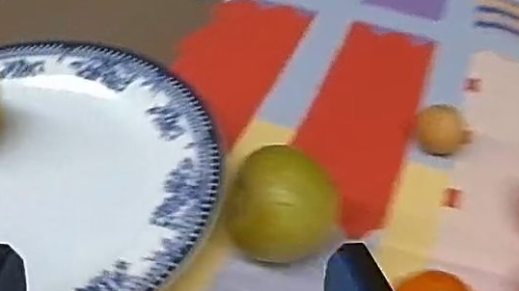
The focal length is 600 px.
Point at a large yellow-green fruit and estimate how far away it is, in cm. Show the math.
Location: (281, 206)
Opposite edges: (268, 263), (297, 148)
Apparent size = sqrt((297 - 268)**2 + (263 - 148)**2) = 119 px
Physical size ~ 4.7 cm
Distance = focal length * physical size / apparent size = 600 * 4.7 / 119 = 23.7 cm
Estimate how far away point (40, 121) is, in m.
0.32
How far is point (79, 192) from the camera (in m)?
0.28
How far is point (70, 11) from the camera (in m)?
0.42
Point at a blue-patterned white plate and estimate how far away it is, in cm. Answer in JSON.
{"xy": [98, 176], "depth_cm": 28.6}
